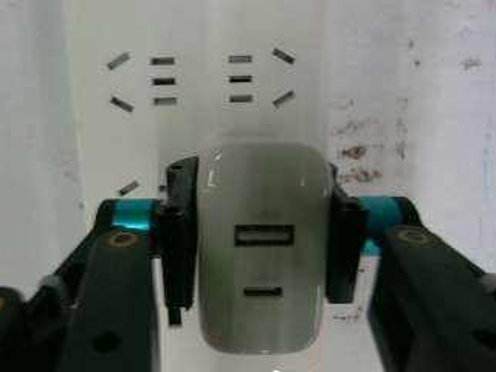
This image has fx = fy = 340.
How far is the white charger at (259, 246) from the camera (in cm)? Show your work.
Real span ≈ 3.1 cm
Opposite edges: (200, 246), (324, 246)
Apparent span = 324 − 200 = 124 px
Depth = focal length × real span ÷ apparent span = 340 × 3.1 ÷ 124 = 8.5 cm
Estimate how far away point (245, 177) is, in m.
0.080
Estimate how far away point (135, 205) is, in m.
0.088
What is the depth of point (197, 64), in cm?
11.0
